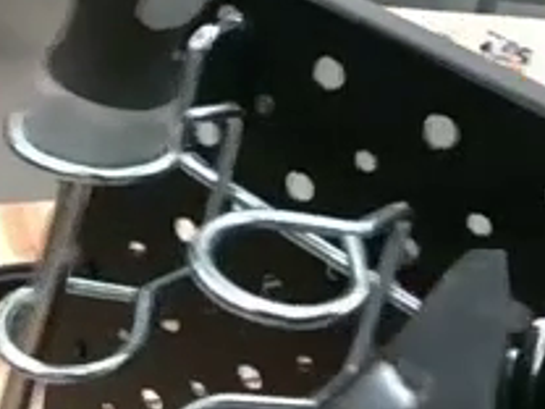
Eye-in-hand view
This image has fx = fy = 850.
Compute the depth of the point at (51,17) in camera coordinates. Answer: 307.3 cm
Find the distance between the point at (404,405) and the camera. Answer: 6.5 cm
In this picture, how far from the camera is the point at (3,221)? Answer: 79.1 cm
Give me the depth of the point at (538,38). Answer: 153.6 cm
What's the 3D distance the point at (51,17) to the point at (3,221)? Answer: 243.2 cm
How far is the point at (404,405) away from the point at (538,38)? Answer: 158.7 cm
